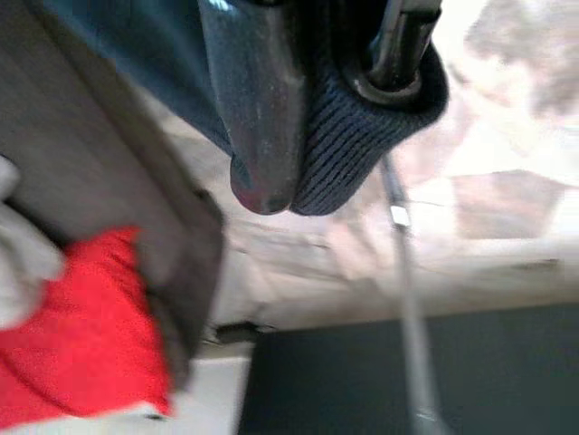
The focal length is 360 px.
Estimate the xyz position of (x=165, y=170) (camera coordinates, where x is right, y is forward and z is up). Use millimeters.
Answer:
(-283, 833, 116)

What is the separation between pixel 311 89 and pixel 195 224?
0.826m

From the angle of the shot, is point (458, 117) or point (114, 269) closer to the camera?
point (114, 269)

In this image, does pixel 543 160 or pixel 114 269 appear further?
pixel 543 160

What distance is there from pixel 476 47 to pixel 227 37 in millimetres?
822

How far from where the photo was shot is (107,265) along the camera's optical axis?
63.6 centimetres

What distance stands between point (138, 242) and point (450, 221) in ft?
2.755

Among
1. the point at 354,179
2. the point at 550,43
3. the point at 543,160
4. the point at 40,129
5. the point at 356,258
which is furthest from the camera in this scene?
the point at 356,258

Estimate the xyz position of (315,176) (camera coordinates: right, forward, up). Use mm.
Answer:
(6, 77, 10)

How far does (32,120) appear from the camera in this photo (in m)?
0.541

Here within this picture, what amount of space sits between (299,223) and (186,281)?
0.441 m

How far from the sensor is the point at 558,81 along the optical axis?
74.4 cm

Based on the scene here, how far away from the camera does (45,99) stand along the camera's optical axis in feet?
1.815

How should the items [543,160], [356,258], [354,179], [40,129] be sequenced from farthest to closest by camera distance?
[356,258] → [543,160] → [40,129] → [354,179]

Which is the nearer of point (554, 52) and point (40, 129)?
point (40, 129)

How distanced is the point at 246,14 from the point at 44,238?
633 mm

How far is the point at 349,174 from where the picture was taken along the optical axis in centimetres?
7.6

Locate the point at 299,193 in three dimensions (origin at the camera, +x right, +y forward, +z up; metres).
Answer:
(0.003, 0.084, 0.006)

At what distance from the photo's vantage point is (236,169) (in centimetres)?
8.6

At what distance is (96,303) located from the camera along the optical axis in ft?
2.092

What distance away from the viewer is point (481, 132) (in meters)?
0.844

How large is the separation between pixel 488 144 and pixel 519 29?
10.07 inches

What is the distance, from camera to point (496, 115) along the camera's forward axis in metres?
0.811
